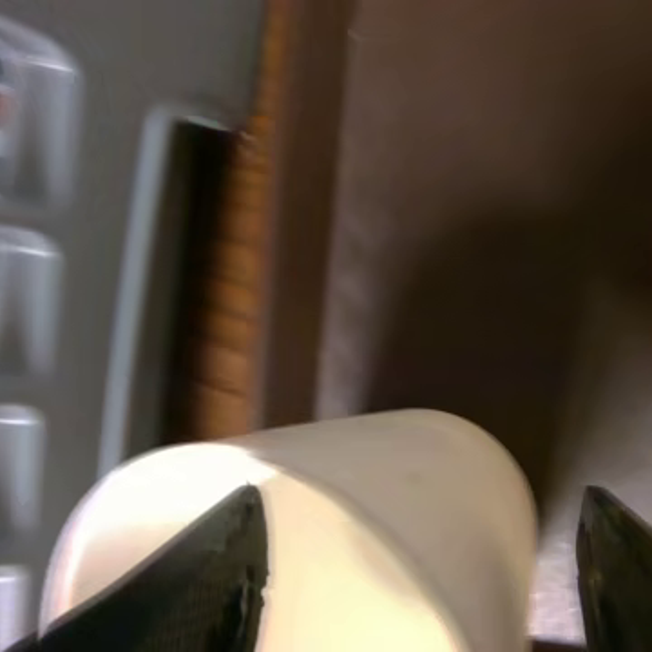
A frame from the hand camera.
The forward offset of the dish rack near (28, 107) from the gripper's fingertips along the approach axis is 6.1 centimetres.
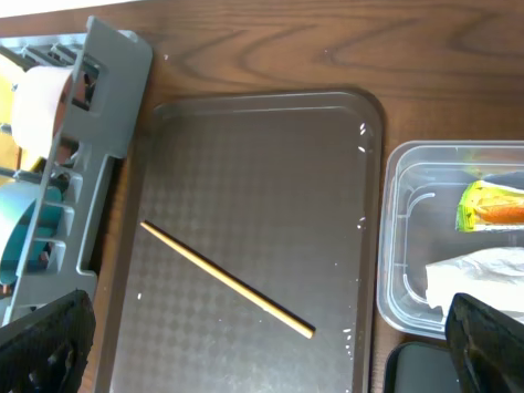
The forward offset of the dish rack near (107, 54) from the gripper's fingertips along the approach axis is 37.9 centimetres.
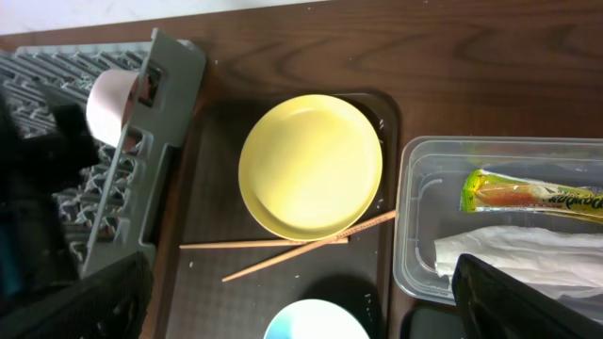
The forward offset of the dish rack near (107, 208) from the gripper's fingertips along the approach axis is 24.9 centimetres.
